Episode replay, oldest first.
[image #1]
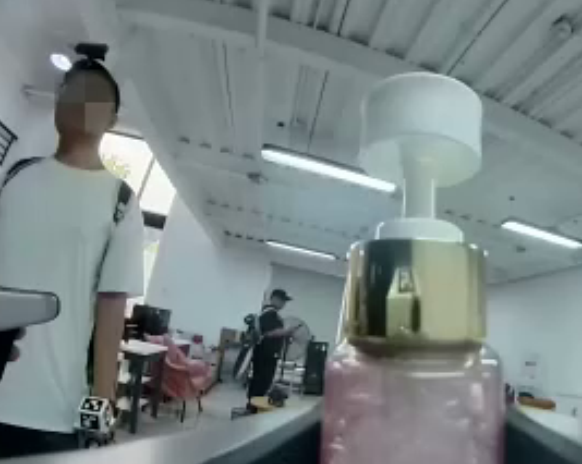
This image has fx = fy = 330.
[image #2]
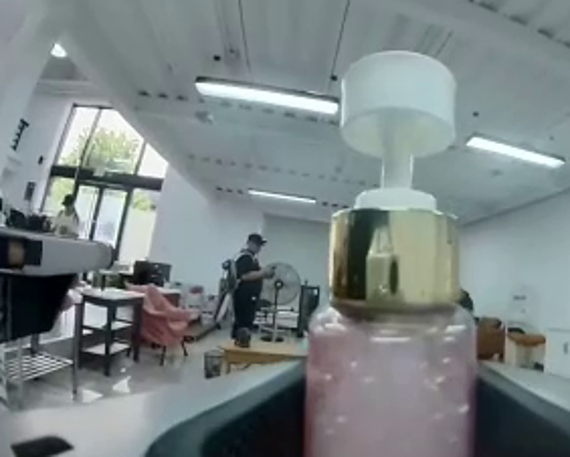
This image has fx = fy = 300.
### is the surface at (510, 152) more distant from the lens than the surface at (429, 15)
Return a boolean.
True

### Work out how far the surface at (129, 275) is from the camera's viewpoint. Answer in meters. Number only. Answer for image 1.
0.97

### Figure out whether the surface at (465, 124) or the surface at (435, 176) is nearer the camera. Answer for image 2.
surface at (465, 124)

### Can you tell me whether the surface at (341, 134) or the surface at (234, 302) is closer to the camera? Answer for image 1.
surface at (341, 134)

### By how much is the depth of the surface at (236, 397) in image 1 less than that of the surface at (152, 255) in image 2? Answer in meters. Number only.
1.72

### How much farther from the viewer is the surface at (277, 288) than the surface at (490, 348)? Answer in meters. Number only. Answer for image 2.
1.68

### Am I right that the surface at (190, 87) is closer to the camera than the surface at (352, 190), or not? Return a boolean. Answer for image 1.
True

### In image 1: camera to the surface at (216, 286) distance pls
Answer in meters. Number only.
7.01

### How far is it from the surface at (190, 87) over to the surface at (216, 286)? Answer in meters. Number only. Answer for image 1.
4.84

